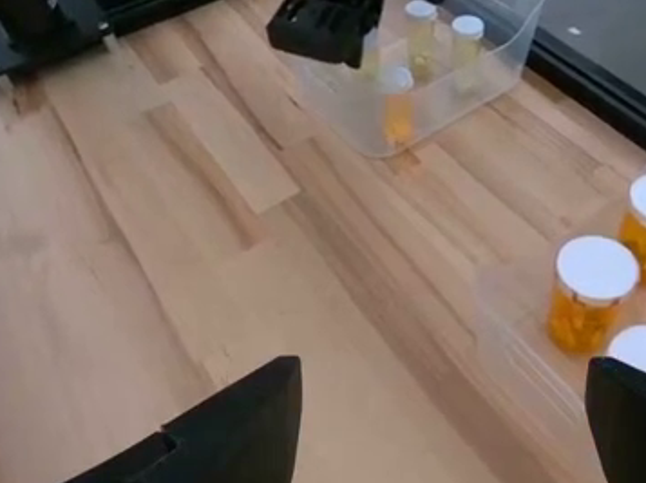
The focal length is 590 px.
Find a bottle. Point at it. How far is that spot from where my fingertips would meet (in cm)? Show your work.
Where the fingertips would meet: pixel (453, 381), depth ≈ 10.9 cm
Bottle: pixel (465, 24), depth ≈ 48.9 cm
Ahead = object depth − fingertip depth = 48.9 − 10.9 = 38.0 cm
Right of the fingertips ≈ 4.7 cm
Down from the fingertips ≈ -23.3 cm
Distance = √(ahead² + right² + down²) = √(38.0² + 4.7² + (-23.3)²) = 44.8 cm
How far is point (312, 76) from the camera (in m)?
0.47
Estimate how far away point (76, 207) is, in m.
0.48
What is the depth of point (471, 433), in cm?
35.6
